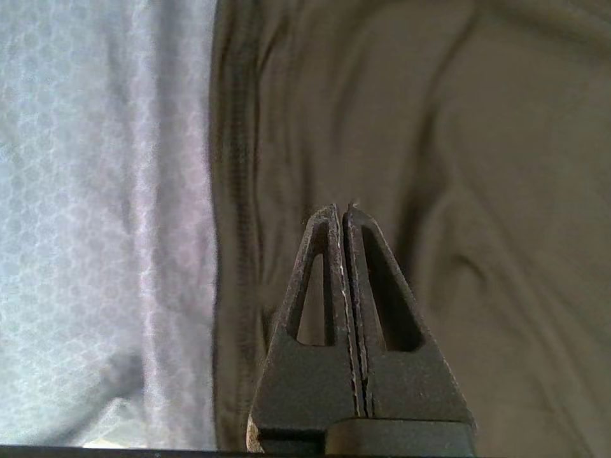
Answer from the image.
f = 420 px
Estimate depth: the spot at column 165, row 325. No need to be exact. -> ~16 cm
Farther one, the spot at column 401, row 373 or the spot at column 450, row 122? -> the spot at column 450, row 122
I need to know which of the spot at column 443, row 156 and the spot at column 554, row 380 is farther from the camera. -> the spot at column 554, row 380
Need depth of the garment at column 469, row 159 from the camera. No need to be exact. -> ~21 cm
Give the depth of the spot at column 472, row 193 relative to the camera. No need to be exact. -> ~21 cm
